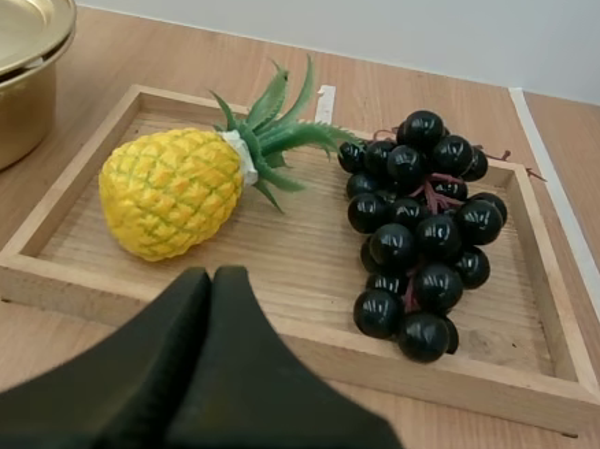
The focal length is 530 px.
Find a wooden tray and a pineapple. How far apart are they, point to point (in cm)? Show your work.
Wooden tray: pixel (519, 367), depth: about 24.0 cm
Pineapple: pixel (171, 185), depth: about 22.8 cm
Gap in the image plane: about 17.7 cm
Depth gap = 24.0 - 22.8 = 1.2 cm
Distance = sqrt(gap in the image plane^2 + depth gap^2) = sqrt(17.7^2 + 1.2^2) = 17.7 cm
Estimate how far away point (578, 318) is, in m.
0.276
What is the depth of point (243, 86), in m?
0.418
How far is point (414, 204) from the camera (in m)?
0.261
